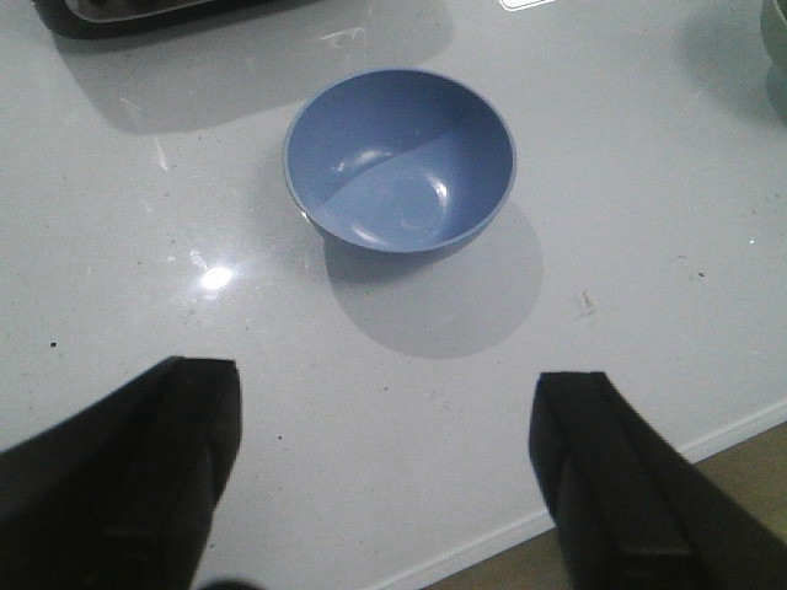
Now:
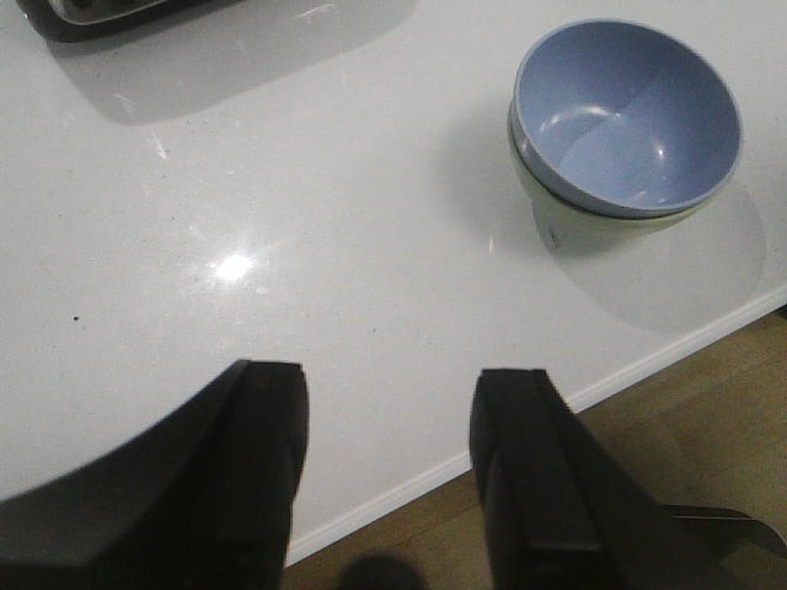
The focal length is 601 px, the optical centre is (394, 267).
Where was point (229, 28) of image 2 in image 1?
[252, 42]
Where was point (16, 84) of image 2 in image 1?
[17, 77]
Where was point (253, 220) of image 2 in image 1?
[260, 251]
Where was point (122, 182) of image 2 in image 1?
[120, 196]
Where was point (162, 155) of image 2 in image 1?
[168, 170]
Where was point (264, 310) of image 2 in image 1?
[264, 353]
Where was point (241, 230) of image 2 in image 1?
[246, 261]
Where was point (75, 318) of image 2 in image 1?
[52, 344]
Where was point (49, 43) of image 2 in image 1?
[57, 38]
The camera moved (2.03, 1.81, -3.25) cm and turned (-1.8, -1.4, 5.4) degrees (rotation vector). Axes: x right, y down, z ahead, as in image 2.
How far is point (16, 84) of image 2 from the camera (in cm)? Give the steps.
Match in image 1: (17, 77)
Lens distortion: small
Without the rotation = (17, 77) rotated by (1.8, 1.4, -5.4) degrees = (17, 95)
Parallax in y = 95 − 84 = 11 px
Pixels from centre = 95 − 267 = -172 px
Depth = (focal length × move down − pixels from centre × move ahead) / parallax = (601 × 1.81 − (-172) × (-3.25)) / 11 = (1087.81 − 559) / 11 = 528.81 / 11 = 48.1 cm
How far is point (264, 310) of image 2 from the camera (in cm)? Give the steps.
Match in image 1: (264, 353)
Lens distortion: small
Without the rotation = (264, 353) rotated by (1.8, 1.4, -5.4) degrees = (287, 345)
Parallax in y = 345 − 310 = 35 px
Pixels from centre = 345 − 267 = 78 px
Depth = (focal length × move down − pixels from centre × move ahead) / parallax = (601 × 1.81 − 78 × (-3.25)) / 35 = (1087.81 − (-253.5)) / 35 = 1341.31 / 35 = 38.3 cm
